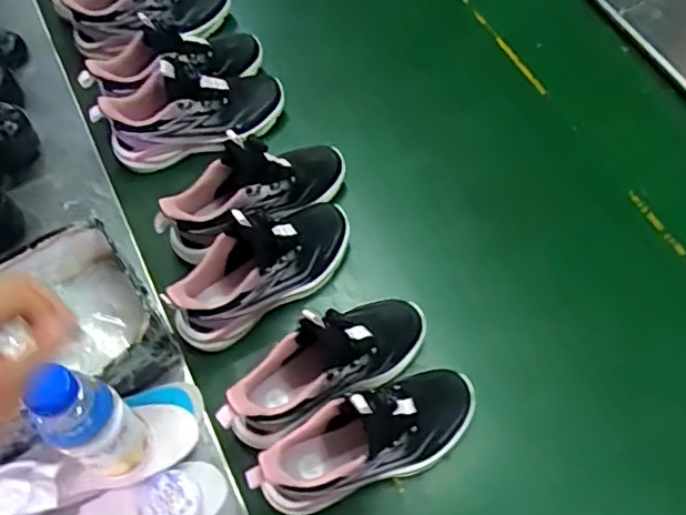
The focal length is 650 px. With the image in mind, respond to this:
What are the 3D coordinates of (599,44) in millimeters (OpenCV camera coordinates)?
(400, -331, 1013)

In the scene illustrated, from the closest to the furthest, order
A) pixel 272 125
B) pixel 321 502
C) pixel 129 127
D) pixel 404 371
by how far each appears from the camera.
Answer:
pixel 321 502 < pixel 404 371 < pixel 129 127 < pixel 272 125

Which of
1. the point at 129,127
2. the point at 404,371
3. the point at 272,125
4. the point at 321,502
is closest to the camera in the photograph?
the point at 321,502

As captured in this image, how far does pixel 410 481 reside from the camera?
2.325 feet

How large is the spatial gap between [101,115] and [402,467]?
568mm

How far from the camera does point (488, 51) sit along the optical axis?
1.073 meters

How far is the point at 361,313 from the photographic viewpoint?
2.488 ft

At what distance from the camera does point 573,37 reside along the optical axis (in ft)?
3.350

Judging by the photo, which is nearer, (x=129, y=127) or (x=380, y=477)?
(x=380, y=477)

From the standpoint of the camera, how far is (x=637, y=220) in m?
0.866

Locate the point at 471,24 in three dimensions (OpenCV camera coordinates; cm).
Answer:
(21.2, -38.5, 107.5)

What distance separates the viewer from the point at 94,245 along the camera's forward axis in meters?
0.706

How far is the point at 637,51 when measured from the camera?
3.280ft

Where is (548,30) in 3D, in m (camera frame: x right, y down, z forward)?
(0.323, -0.356, 1.019)

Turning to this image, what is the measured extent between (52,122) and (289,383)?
0.495 metres

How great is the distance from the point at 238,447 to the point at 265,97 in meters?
0.478

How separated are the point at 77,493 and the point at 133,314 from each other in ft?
0.608

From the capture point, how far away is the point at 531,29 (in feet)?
3.333

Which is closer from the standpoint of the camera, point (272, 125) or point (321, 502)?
point (321, 502)

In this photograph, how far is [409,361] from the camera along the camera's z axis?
2.506 ft

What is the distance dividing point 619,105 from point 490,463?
55.4 cm

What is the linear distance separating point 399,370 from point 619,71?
599 mm

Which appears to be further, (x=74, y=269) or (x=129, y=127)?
(x=129, y=127)
